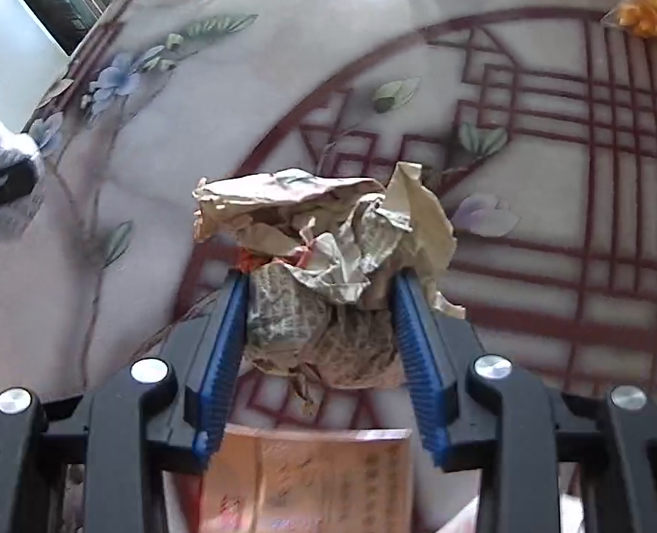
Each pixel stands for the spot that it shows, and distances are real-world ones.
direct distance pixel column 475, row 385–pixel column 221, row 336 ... 50 millimetres
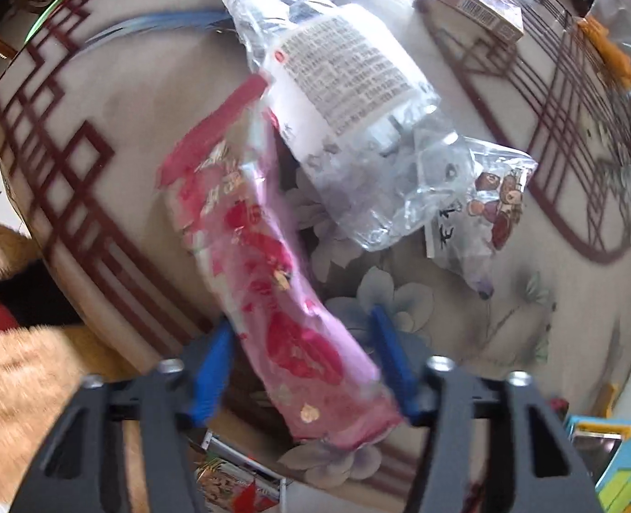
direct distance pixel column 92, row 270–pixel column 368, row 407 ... 159 millimetres
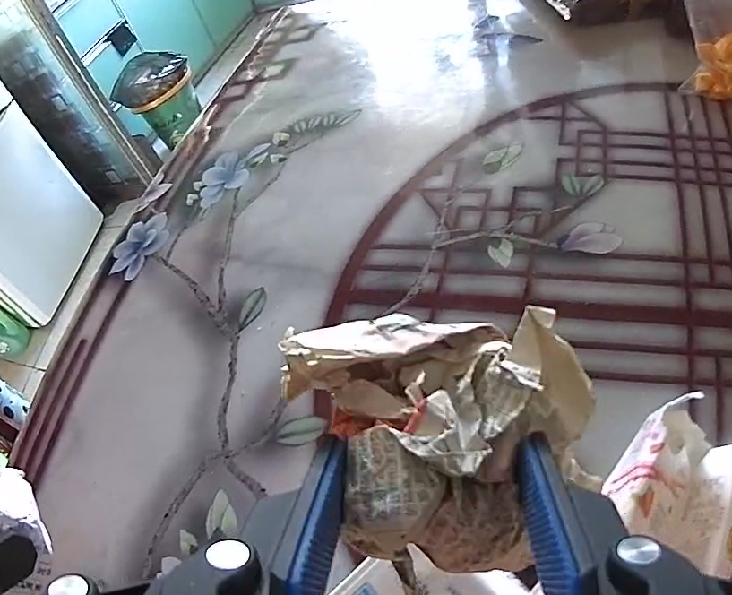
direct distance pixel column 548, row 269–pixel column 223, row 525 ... 222 millimetres
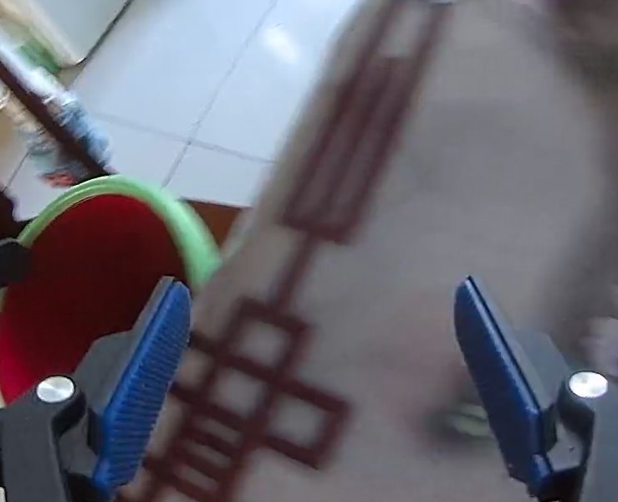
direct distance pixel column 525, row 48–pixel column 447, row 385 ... 193 millimetres
